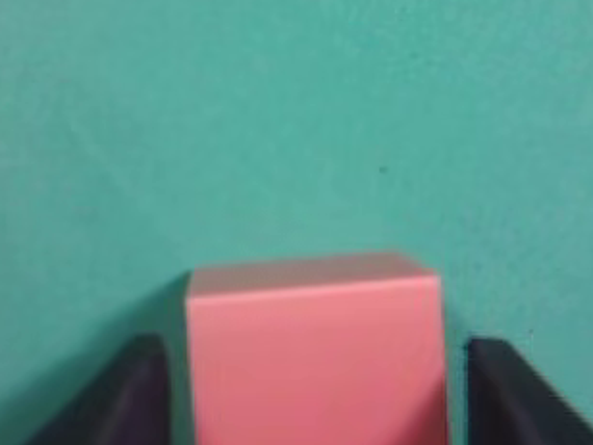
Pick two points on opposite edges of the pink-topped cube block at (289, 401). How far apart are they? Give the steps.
Real size ≈ 3.1 cm
Endpoints: (194, 408), (445, 391)
Apparent size = √((445 − 194)² + (408 − 391)²) = 252 px
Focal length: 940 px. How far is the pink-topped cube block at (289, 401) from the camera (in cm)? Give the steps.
Distance = focal length × real size ÷ apparent size = 940 × 3.1 ÷ 252 = 11.6 cm
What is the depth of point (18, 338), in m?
0.15
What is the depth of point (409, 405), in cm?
11.6
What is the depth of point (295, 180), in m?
0.15
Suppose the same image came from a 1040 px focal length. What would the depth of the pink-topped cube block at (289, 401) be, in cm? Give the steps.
Distance = focal length × real size ÷ apparent size = 1040 × 3.1 ÷ 252 = 12.8 cm
